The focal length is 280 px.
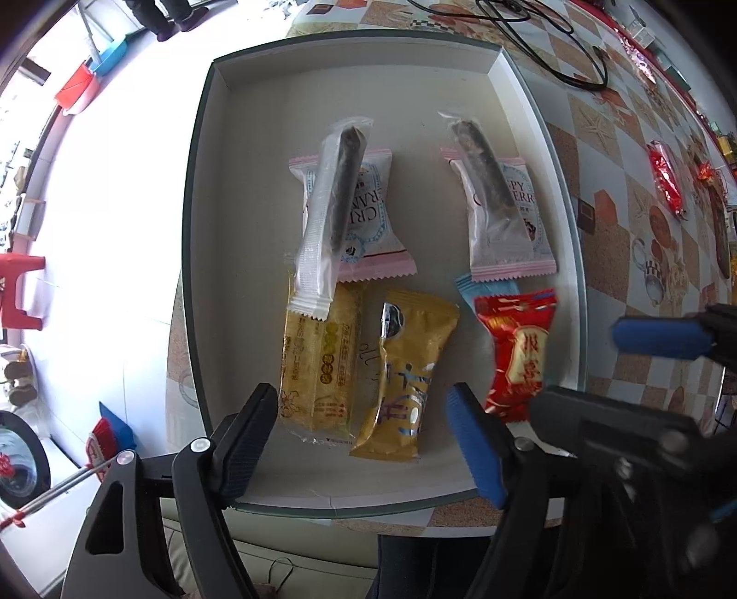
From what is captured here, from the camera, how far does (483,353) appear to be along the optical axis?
149mm

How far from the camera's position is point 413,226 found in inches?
5.88

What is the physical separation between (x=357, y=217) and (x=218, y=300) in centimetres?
9.0

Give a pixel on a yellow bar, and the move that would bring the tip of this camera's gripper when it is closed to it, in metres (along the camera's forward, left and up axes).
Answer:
(318,360), offset (0.005, 0.021, 0.012)

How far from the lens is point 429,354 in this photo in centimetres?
13.7

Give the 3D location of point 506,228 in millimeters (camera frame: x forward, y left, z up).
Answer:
(122, -71, 42)

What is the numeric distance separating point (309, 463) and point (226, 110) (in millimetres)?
242

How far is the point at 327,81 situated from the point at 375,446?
23.3cm

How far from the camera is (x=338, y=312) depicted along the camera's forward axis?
0.442 feet

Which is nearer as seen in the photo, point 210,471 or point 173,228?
point 210,471

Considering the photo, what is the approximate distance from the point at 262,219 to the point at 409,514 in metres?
0.207

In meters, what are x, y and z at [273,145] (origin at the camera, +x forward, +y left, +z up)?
(0.148, 0.055, 0.104)

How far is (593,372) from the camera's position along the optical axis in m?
0.156

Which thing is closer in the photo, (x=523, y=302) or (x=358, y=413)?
(x=523, y=302)

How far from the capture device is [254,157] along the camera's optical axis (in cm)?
14.8

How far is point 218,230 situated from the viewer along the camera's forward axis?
14.8cm

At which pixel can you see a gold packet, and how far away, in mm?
(406, 368), 136 mm

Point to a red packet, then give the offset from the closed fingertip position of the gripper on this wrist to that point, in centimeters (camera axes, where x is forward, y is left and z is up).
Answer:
[515,349], offset (-0.8, -7.4, 1.7)

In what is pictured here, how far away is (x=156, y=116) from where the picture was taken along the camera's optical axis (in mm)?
152

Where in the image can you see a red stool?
(8, 298)

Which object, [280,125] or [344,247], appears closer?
[344,247]
